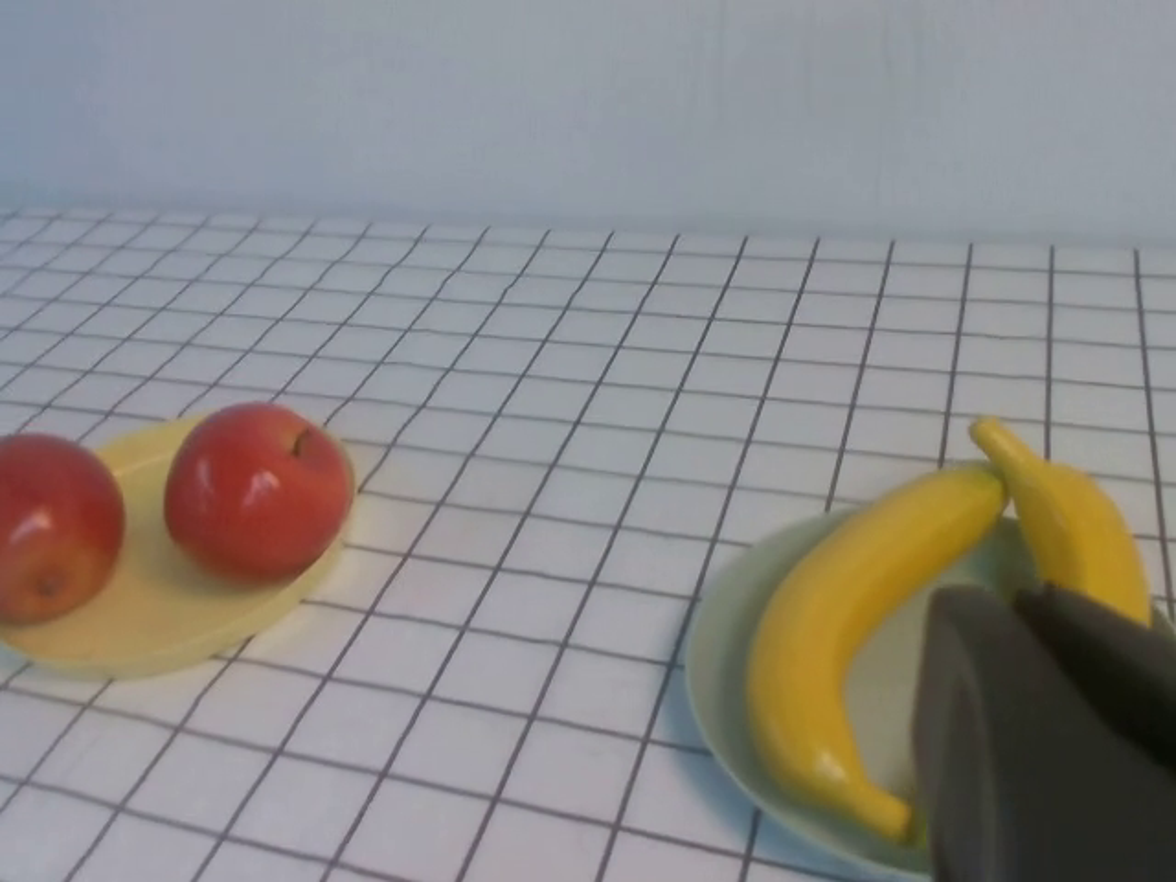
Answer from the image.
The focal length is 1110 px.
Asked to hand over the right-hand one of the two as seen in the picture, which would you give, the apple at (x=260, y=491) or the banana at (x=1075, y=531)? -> The banana.
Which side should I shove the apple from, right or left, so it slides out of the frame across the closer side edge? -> Right.
